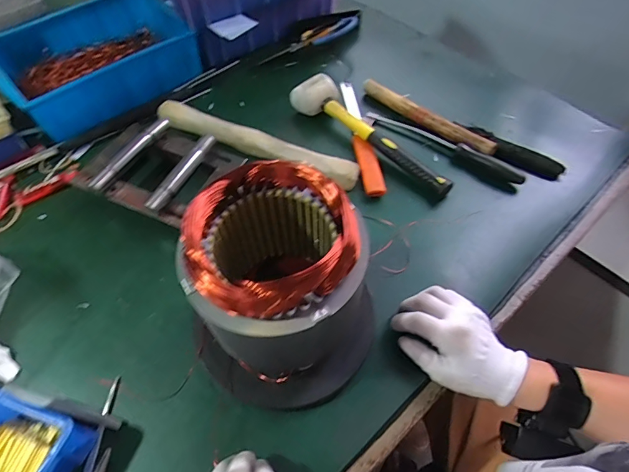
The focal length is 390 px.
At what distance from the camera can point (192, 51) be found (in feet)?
2.212

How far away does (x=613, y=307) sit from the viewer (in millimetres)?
713

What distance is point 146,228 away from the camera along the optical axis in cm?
49.8

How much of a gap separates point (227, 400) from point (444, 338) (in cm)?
22.1

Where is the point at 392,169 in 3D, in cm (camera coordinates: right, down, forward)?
(11.3, -9.7, 57.4)

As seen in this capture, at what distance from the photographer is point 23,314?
458mm

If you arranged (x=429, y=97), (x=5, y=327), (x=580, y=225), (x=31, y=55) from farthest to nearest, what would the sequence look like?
(x=429, y=97), (x=31, y=55), (x=580, y=225), (x=5, y=327)

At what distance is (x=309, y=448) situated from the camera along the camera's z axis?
37.2 cm

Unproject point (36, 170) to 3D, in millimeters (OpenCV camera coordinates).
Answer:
(-413, -98, 583)

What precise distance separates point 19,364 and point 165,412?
0.569ft

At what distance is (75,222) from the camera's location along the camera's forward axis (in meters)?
0.520

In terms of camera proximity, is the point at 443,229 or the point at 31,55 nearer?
the point at 443,229

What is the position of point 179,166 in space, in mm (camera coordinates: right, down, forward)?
(-179, -92, 520)

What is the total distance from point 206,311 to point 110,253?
265mm

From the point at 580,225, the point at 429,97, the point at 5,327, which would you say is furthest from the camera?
the point at 429,97

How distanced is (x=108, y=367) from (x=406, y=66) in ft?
2.572

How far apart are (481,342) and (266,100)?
19.19 inches

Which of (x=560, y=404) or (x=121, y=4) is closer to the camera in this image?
(x=560, y=404)

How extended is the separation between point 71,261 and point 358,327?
0.364 metres

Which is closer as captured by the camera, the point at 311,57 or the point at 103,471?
the point at 103,471

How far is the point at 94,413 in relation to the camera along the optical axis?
38.5 centimetres

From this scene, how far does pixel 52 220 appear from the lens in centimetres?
52.6

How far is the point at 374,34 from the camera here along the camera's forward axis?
83.7cm
